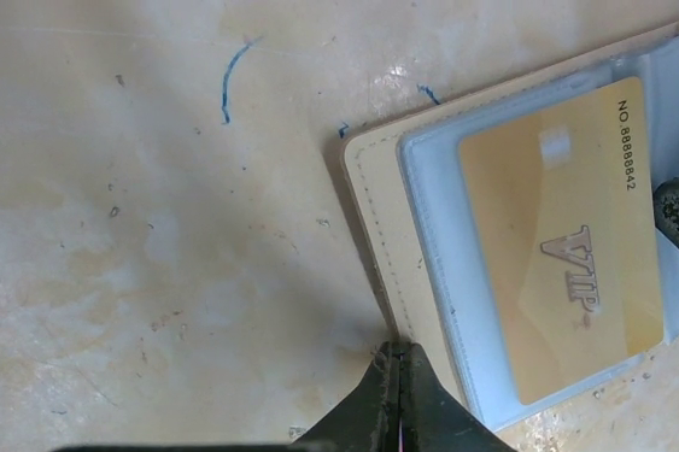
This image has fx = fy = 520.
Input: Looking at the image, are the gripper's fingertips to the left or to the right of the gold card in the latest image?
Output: Left
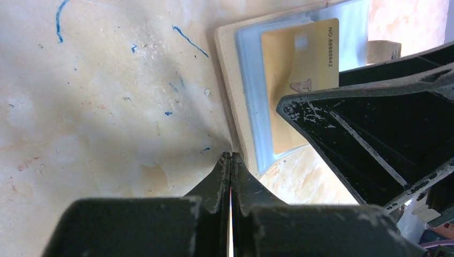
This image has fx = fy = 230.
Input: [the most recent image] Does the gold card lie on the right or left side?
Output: Right
